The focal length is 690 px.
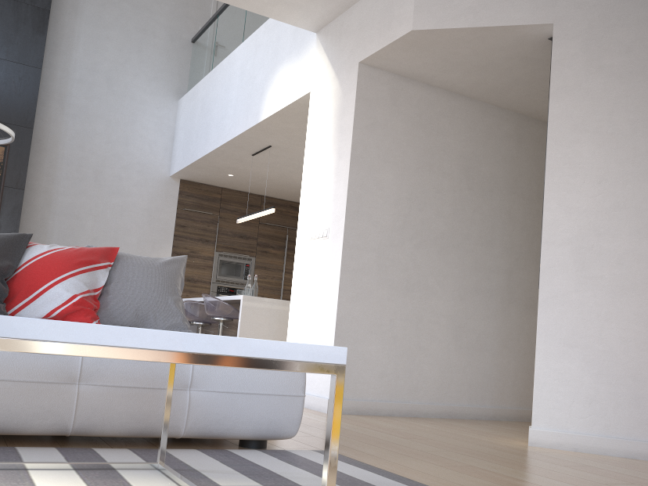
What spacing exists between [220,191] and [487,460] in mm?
7006

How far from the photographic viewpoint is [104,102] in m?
8.92

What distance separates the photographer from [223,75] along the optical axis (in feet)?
25.6

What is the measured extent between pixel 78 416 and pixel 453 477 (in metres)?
1.39

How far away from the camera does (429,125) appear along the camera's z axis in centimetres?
532

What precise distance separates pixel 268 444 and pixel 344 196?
2325mm

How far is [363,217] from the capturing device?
16.3 feet

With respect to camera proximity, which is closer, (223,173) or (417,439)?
(417,439)

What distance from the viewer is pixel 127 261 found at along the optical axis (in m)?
3.35

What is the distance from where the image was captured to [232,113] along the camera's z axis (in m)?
7.34

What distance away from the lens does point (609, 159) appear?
401 cm

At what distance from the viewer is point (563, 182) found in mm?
4062

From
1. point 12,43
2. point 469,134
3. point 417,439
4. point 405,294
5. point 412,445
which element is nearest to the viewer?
point 412,445

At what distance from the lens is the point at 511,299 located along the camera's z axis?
557 cm

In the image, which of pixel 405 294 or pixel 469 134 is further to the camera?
pixel 469 134

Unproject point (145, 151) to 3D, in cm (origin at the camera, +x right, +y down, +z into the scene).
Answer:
(-233, -120, 912)

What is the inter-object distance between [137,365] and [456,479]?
1259 mm

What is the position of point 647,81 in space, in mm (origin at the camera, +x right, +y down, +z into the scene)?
(1857, -928, 4028)

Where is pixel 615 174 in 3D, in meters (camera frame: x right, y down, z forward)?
(1.66, -0.39, 3.99)

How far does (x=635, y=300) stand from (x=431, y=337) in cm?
165

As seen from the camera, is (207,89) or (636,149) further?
(207,89)

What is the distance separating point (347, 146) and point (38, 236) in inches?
197

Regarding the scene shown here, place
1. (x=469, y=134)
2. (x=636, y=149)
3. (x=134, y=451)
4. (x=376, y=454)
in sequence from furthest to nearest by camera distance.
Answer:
(x=469, y=134) > (x=636, y=149) > (x=376, y=454) > (x=134, y=451)
